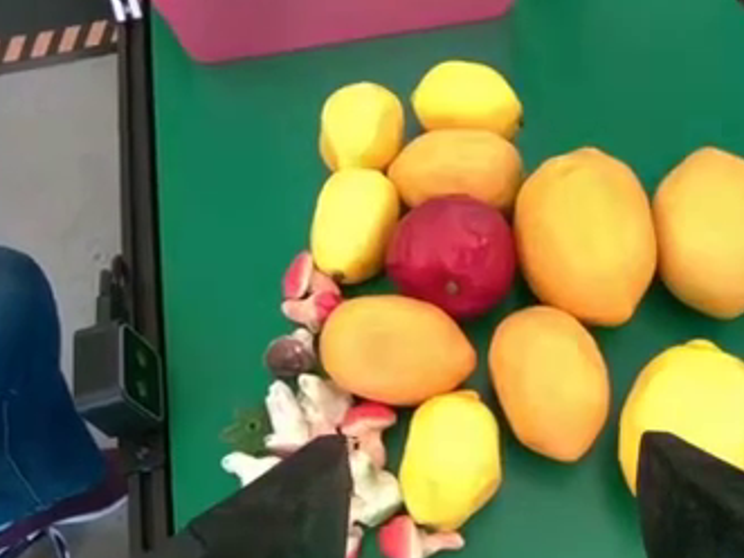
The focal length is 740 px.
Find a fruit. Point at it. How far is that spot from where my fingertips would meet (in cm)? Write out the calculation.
Where the fingertips would meet: pixel (500, 468), depth ≈ 10.9 cm
Fruit: pixel (581, 212), depth ≈ 38.0 cm
Forward = object depth - fingertip depth = 38.0 - 10.9 = 27.1 cm
Right of the fingertips ≈ 6.8 cm
Down from the fingertips ≈ -8.6 cm
Distance = sqrt(forward^2 + right^2 + down^2) = sqrt(27.1^2 + 6.8^2 + (-8.6)^2) = 29.2 cm
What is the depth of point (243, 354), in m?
0.428
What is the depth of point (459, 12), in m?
0.529
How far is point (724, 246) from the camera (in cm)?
38.0
